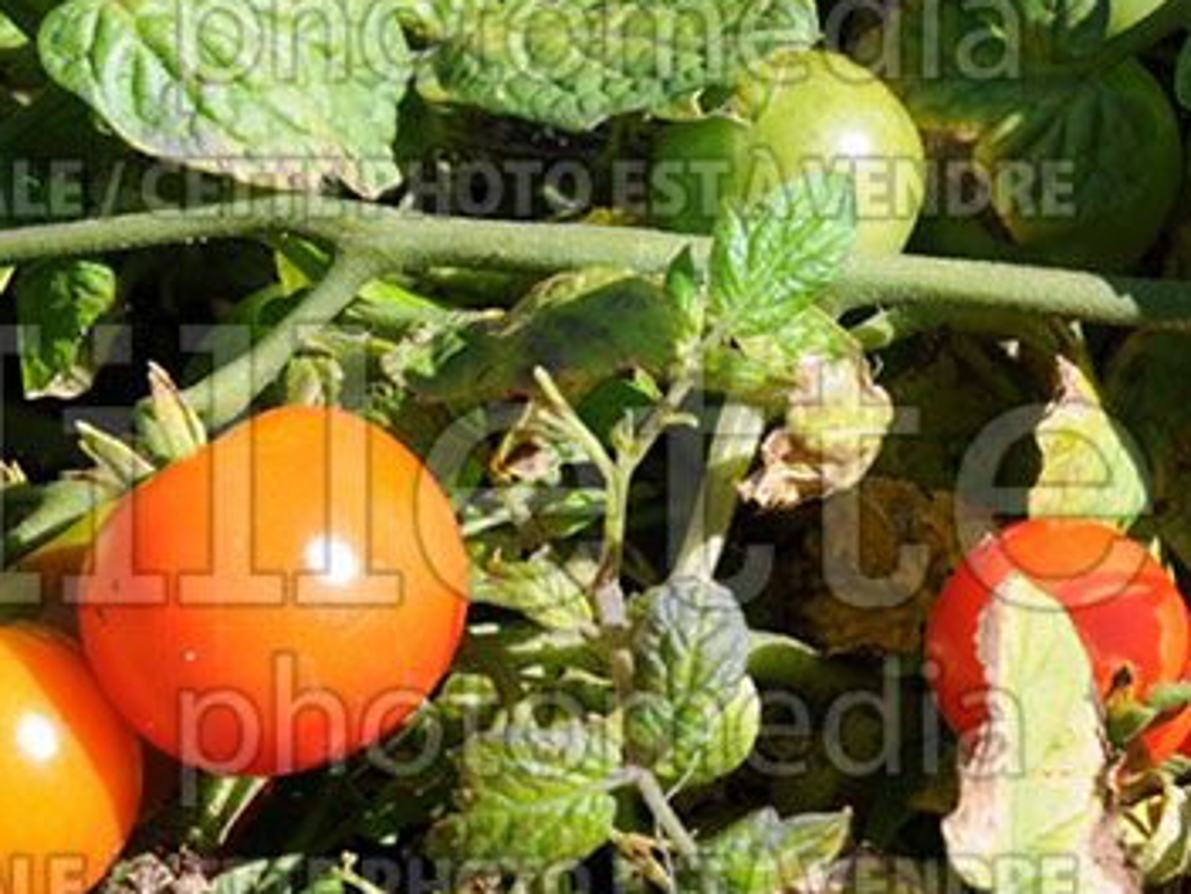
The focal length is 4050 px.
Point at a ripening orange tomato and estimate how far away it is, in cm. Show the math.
Location: (275, 594)
Opposite edges: (106, 685), (448, 502)
Span in pixels = sqrt((448 - 106)^2 + (685 - 502)^2) = 388 px
True span ≈ 3.3 cm
Distance = focal length * true span / span in pixels = 4050 * 3.3 / 388 = 34.4 cm
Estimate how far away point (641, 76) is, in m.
0.38
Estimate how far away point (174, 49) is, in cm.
36.6
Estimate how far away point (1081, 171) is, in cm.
39.0
